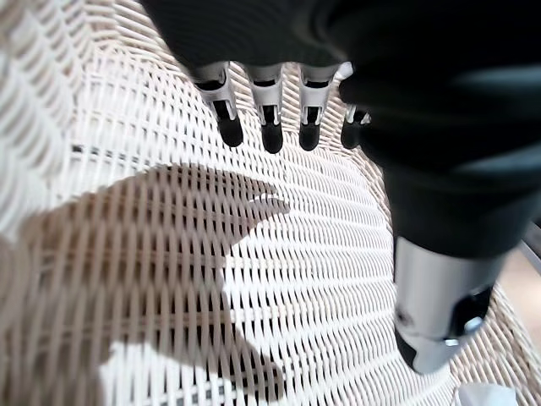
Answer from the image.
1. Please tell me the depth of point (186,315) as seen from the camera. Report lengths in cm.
12.6cm
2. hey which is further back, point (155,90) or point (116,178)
point (155,90)
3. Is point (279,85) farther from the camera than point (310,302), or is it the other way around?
point (310,302)
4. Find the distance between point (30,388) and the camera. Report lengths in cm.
8.6cm
